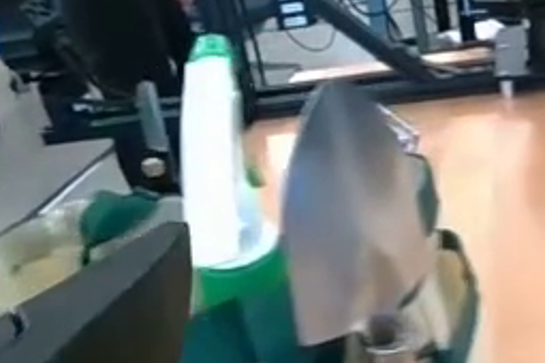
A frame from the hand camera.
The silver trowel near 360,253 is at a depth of 18.9 centimetres.
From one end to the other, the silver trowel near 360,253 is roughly 6.7 centimetres.
